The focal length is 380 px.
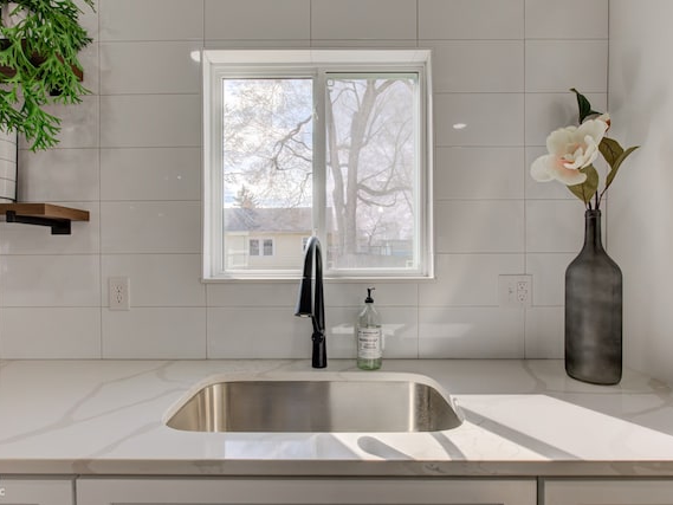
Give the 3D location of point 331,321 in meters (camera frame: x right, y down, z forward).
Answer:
(-0.02, 0.23, 1.28)

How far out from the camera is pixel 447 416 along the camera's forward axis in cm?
97

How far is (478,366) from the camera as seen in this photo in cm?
121

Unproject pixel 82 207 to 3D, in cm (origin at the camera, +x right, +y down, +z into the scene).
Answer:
(-85, -15, 126)

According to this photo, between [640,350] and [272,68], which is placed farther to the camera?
[272,68]

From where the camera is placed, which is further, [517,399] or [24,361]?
[24,361]

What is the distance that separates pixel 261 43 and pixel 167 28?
0.32 metres

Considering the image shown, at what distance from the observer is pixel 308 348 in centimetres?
128

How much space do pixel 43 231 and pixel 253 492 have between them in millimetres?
1137

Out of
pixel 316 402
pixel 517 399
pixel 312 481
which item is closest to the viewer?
pixel 312 481

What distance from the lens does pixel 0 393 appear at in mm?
959

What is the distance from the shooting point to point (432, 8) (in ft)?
4.17

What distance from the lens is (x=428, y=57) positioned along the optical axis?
4.31 feet

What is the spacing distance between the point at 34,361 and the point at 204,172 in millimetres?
843

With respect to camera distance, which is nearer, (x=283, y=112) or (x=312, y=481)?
(x=312, y=481)

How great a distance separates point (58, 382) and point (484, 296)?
4.26ft

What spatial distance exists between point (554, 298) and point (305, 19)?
124 centimetres

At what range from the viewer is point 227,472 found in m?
0.66

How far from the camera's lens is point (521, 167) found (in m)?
1.28

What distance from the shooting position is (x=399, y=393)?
3.73 ft

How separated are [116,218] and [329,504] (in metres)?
1.09

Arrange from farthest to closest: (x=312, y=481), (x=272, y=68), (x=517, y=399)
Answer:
(x=272, y=68), (x=517, y=399), (x=312, y=481)

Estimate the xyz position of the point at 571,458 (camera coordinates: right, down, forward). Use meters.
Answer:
(0.41, 0.36, 0.67)
